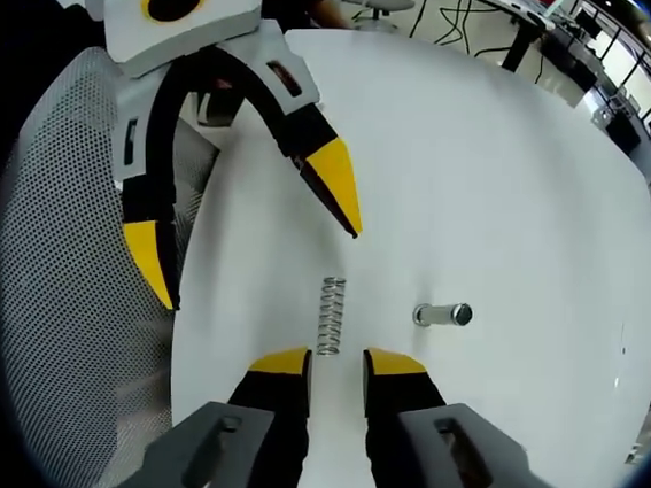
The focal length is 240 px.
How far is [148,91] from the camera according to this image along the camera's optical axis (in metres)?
0.074

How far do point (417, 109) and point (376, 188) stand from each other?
11.9 cm

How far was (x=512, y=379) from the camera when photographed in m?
0.137

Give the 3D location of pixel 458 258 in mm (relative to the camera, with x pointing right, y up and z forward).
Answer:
(104, -12, 171)

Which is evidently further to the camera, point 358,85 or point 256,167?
point 358,85

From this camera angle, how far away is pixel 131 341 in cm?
14.7

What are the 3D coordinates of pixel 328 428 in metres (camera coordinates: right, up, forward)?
(0.002, -0.130, 0.136)

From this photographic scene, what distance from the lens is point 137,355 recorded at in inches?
5.87

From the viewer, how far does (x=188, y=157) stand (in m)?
0.185

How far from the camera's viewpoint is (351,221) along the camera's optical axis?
12.4 cm

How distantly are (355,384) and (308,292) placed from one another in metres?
0.073

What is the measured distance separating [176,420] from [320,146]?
23.2 centimetres

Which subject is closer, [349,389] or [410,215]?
[349,389]

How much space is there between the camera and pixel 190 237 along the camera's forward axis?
19.3 centimetres

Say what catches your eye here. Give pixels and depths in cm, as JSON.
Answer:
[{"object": "spring", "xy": [331, 311], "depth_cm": 16.1}, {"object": "pin", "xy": [444, 314], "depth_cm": 11.5}]

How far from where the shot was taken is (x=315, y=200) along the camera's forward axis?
18.8 centimetres

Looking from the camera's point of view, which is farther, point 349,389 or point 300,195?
point 300,195

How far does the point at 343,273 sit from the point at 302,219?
5.1 centimetres
